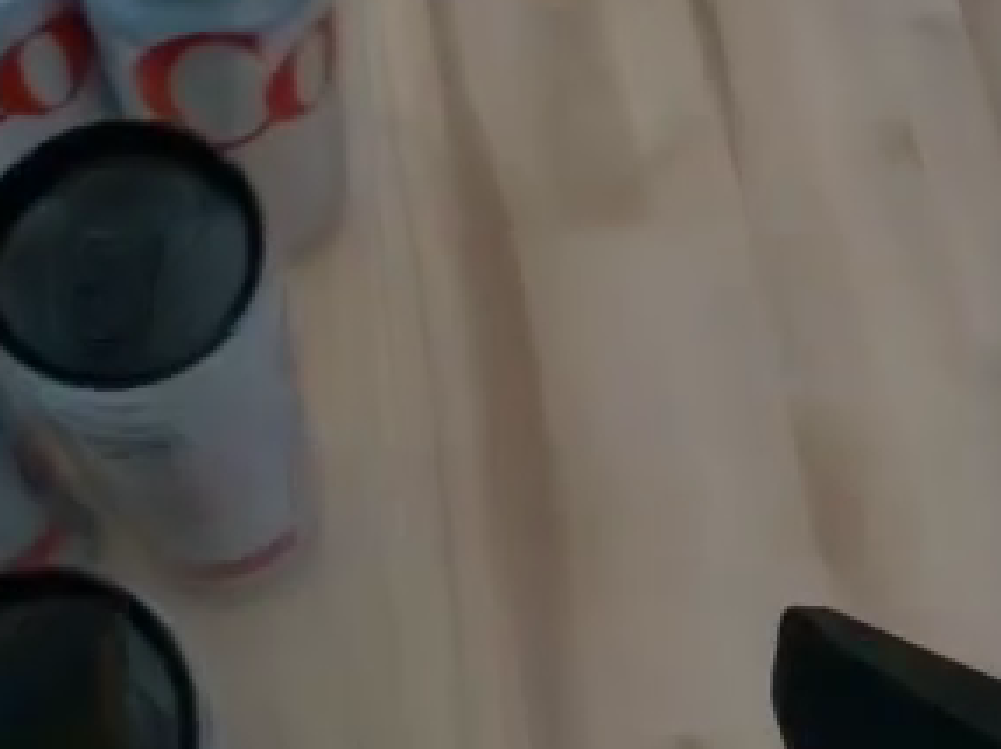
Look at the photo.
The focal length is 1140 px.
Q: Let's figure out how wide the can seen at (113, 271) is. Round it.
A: Approx. 5cm
